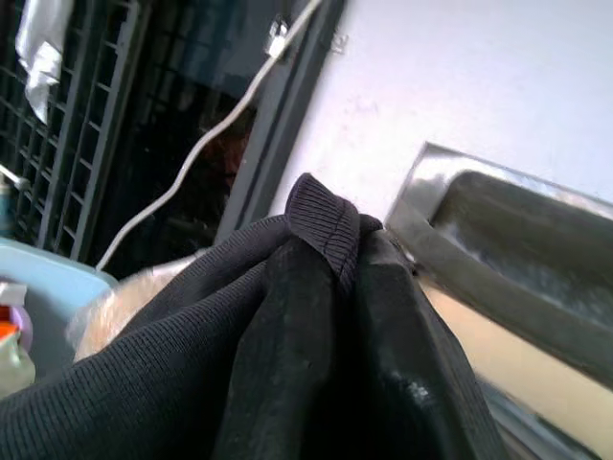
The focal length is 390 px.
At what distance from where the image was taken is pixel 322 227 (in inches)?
3.15

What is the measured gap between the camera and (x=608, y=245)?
1.251 ft

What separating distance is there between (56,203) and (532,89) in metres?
1.439

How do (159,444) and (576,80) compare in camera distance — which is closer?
(159,444)

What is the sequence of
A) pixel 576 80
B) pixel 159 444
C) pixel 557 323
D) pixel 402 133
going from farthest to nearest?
pixel 402 133
pixel 576 80
pixel 557 323
pixel 159 444

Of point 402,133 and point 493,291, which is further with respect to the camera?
point 402,133

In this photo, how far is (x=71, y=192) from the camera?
134.6cm

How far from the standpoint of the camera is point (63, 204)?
4.484ft

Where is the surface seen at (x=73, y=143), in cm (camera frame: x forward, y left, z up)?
(129.7, 77.6, 27.9)

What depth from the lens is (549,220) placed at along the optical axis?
41.4 centimetres

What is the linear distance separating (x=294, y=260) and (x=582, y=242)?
1.407 feet

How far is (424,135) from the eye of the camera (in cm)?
65.2

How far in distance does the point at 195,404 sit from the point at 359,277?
3.7cm

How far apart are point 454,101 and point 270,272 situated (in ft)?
2.073

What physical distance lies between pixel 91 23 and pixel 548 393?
4.415 ft

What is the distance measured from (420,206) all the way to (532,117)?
228 millimetres

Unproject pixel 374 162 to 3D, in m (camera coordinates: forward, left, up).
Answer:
(0.713, -0.126, 0.118)

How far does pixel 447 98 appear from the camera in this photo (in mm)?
628

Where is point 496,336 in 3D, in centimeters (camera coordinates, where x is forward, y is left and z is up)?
(42.6, -21.0, -12.1)

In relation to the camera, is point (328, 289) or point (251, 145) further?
point (251, 145)

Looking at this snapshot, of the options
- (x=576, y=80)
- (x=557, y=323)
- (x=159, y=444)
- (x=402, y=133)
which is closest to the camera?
(x=159, y=444)

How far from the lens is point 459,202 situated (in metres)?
0.471

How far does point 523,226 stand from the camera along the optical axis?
42.8 cm
